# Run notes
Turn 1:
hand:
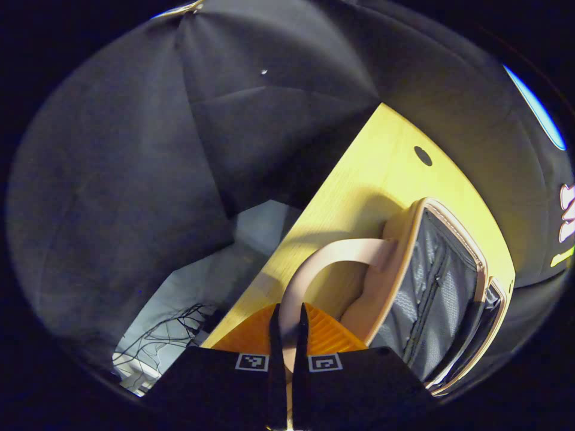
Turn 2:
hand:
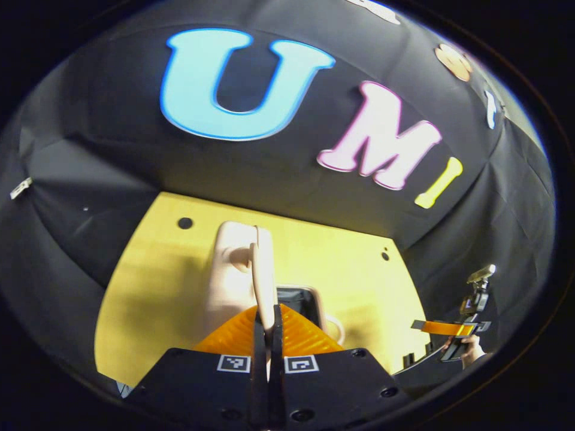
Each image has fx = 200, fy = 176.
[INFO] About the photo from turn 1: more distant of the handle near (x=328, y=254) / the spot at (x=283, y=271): spot at (x=283, y=271)
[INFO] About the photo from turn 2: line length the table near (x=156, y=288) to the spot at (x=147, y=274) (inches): 2.1
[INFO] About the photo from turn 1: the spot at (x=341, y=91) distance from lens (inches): 15.3
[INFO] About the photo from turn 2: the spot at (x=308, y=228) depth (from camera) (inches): 30.0
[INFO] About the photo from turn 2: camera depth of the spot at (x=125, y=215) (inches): 23.1
